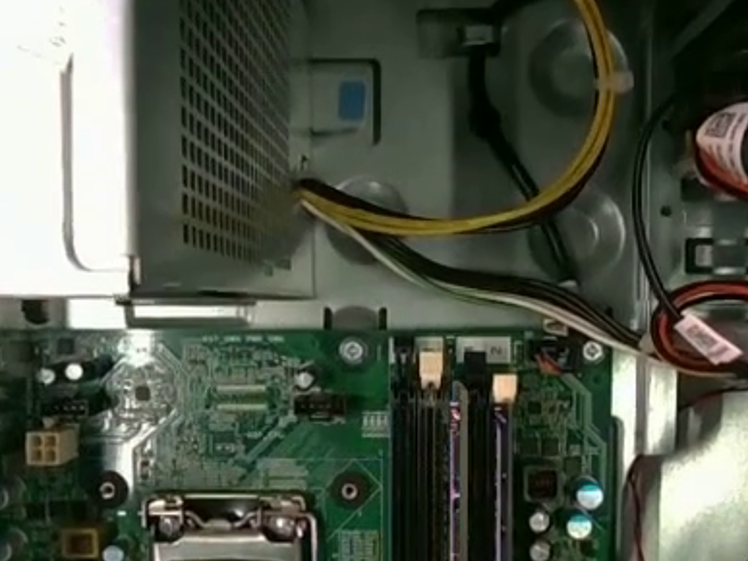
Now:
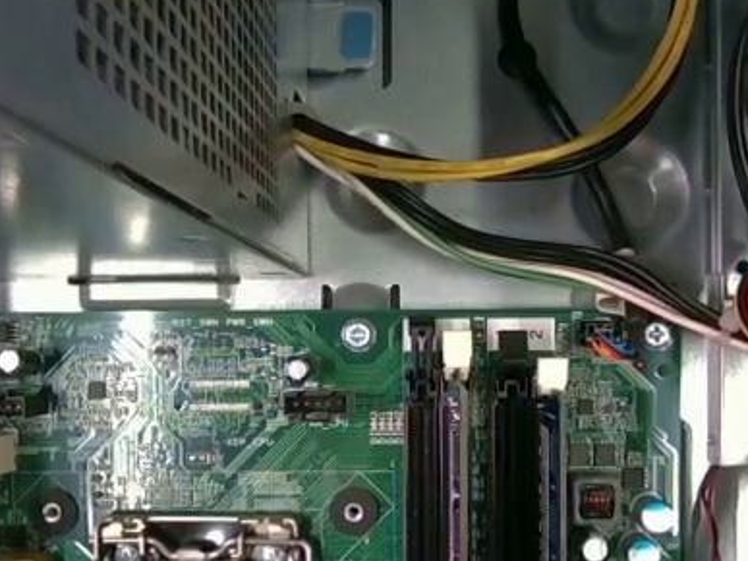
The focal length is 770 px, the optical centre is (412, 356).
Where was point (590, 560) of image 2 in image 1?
[535, 529]
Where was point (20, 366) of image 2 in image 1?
[82, 375]
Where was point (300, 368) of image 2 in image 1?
[307, 379]
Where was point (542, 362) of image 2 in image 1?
[497, 378]
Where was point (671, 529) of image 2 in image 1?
[602, 505]
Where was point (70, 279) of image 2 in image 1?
[117, 301]
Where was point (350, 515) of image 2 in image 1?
[347, 493]
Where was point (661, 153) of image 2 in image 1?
[603, 200]
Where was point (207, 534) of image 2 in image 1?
[233, 508]
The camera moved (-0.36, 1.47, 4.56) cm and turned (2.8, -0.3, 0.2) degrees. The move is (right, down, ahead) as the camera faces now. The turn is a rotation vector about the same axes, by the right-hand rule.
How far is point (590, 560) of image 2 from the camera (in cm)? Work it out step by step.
Match in image 1: (535, 529)
Lens distortion: small
Corrected for the turn = (535, 529) rotated by (-2.8, 0.3, -0.2) degrees = (541, 569)
Disparity in x = 541 - 590 = -49 px
Pixels from centre = 541 - 412 = 129 px
Depth = (focal length * move right - pixels from centre * move ahead) / disparity = (770 * (-0.36) - 129 * 4.56) / (-49) = (-277.2 - 588.24) / (-49) = -865.44 / (-49) = 17.7 cm
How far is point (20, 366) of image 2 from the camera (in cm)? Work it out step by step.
Match in image 1: (82, 375)
Lens distortion: small
Corrected for the turn = (82, 375) rotated by (-2.8, 0.3, -0.2) degrees = (86, 414)
Disparity in x = 86 - 20 = 66 px
Pixels from centre = 86 - 412 = -326 px
Depth = (focal length * move right - pixels from centre * move ahead) / disparity = (770 * (-0.36) - (-326) * 4.56) / 66 = (-277.2 - (-1486.56)) / 66 = 1209.36 / 66 = 18.3 cm
